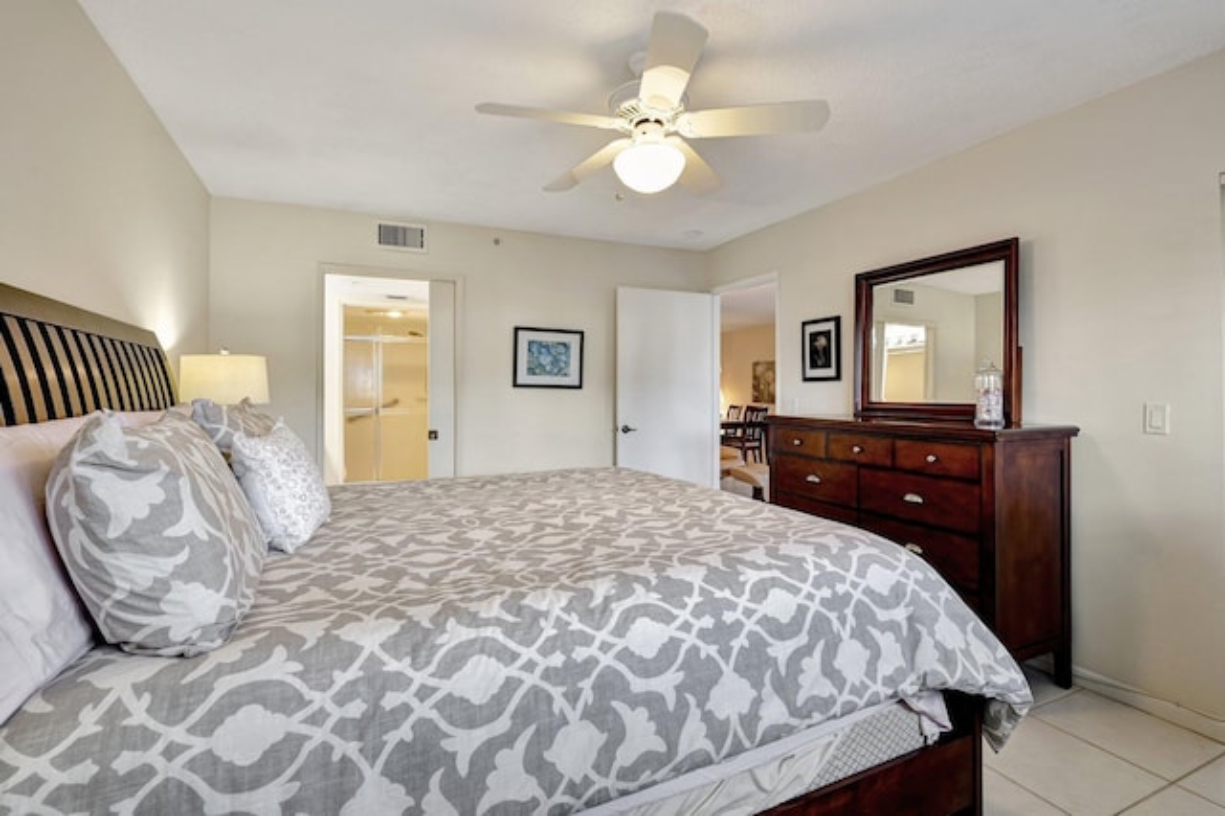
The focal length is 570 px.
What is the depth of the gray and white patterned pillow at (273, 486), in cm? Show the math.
Edges: (236, 433), (294, 553)
Physical size ≈ 34.9 cm
Size in pixels = √((294 - 236)² + (553 - 433)²) = 133 px
Distance = focal length × physical size / size in pixels = 570 × 34.9 / 133 = 149.6 cm
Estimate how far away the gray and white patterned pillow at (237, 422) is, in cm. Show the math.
Edges: (192, 419), (275, 419)
Physical size ≈ 23.1 cm
Size in pixels = 275 - 192 = 83 px
Distance = focal length × physical size / size in pixels = 570 × 23.1 / 83 = 158.6 cm
